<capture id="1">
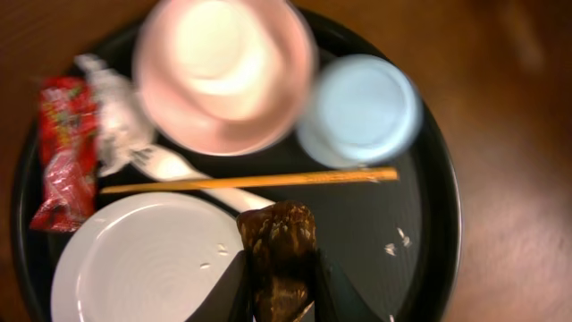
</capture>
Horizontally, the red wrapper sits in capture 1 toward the left.
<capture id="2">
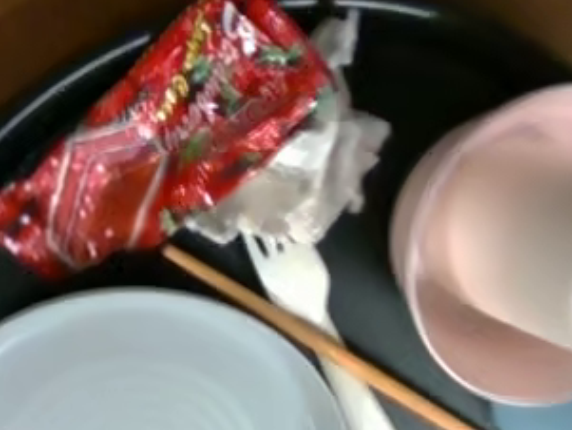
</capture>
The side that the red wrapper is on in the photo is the left.
